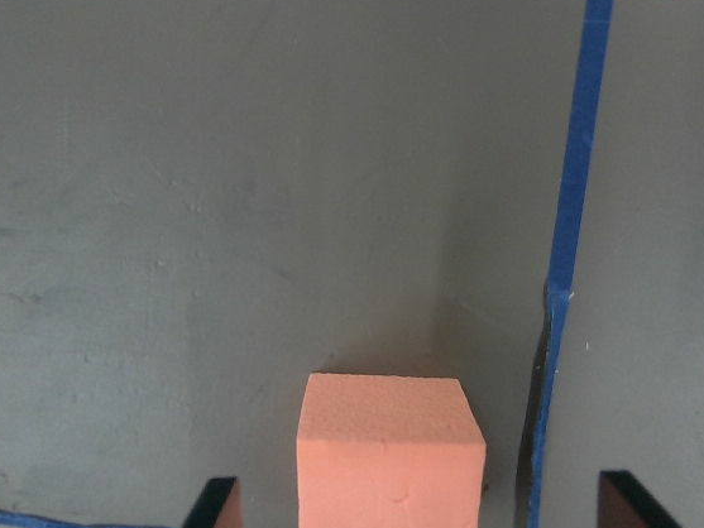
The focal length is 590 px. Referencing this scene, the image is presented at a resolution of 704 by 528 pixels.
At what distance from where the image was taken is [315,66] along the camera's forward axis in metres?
0.22

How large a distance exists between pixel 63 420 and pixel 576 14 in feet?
0.82

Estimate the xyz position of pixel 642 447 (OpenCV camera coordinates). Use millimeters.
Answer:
(120, 76, 237)

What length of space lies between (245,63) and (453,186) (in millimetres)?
88

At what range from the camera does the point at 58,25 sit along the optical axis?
21.5 centimetres

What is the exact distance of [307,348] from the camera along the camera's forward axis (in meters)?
0.23

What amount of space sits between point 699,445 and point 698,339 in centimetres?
4.6

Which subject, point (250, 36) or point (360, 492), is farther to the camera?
point (250, 36)

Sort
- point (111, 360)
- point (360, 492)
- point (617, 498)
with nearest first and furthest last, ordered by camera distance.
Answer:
point (617, 498), point (360, 492), point (111, 360)

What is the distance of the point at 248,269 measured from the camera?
0.23 meters

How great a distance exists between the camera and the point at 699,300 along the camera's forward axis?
227mm

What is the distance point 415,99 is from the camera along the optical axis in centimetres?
21.7

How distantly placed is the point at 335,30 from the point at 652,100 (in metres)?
0.12

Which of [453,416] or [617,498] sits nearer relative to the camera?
[617,498]

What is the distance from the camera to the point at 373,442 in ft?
0.58

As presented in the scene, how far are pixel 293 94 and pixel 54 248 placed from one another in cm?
10.9

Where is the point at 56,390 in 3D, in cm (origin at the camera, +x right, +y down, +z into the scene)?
(-11.8, 5.1, 23.7)

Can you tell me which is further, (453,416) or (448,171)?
(448,171)

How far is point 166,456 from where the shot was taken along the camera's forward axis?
24.1 cm

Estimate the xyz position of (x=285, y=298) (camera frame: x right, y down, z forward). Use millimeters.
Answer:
(-26, 14, 230)

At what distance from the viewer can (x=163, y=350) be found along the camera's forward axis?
23.4 centimetres

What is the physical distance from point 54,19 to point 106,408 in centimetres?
14.8

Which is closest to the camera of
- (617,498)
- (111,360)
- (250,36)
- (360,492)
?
(617,498)
